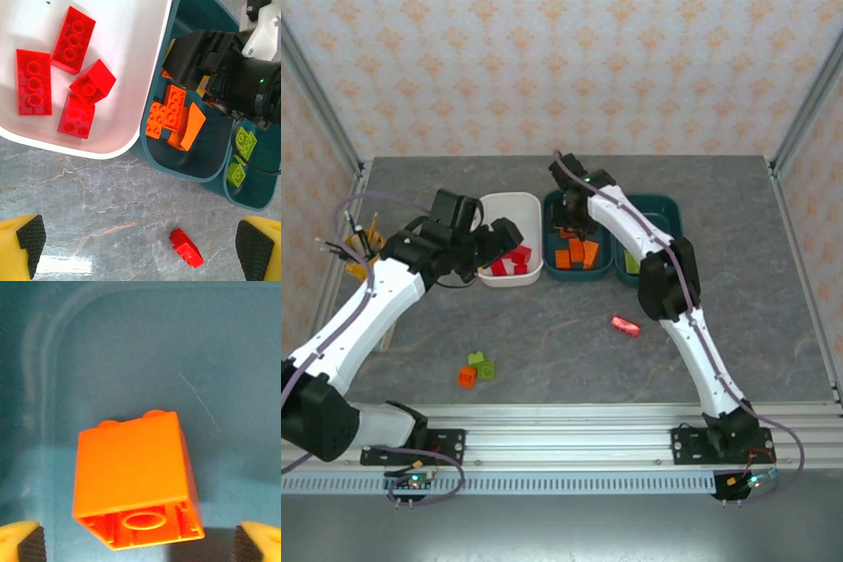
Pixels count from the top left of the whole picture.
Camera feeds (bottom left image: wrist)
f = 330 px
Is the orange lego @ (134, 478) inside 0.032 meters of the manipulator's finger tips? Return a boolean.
True

